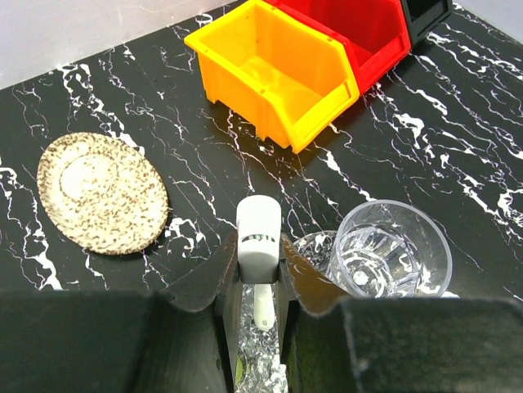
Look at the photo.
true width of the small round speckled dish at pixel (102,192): 0.12 meters
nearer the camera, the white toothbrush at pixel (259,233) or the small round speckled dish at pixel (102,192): The white toothbrush
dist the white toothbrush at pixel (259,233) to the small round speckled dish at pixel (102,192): 0.31 meters
